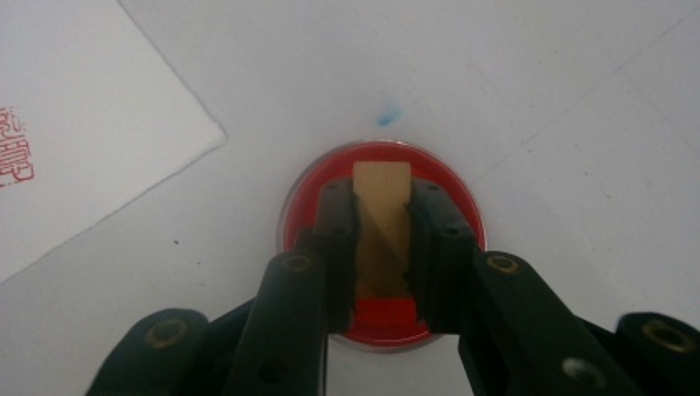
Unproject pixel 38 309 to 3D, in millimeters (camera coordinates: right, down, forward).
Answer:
(-111, 40, 127)

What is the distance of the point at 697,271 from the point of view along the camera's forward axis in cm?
16.3

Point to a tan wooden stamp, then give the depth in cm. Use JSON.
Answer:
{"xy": [382, 221], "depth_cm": 9.5}

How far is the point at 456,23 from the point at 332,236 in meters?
0.147

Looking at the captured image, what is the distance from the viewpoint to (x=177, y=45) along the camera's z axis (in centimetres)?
15.5

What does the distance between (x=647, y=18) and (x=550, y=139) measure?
0.097m

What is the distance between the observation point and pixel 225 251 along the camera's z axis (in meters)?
0.139

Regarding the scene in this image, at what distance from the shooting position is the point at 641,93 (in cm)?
18.0

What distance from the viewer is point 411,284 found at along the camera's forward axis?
0.294 ft

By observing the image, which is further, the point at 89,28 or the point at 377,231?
the point at 89,28

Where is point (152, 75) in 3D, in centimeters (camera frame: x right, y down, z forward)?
(-8.3, -5.2, 15.1)

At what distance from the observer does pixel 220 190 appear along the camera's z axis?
14.4 cm

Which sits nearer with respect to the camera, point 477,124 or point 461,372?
point 461,372

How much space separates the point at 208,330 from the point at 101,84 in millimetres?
136

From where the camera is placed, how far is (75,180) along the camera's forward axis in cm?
13.8

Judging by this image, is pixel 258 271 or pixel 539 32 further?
pixel 539 32

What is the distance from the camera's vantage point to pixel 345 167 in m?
0.139

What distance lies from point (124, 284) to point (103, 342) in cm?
2.1
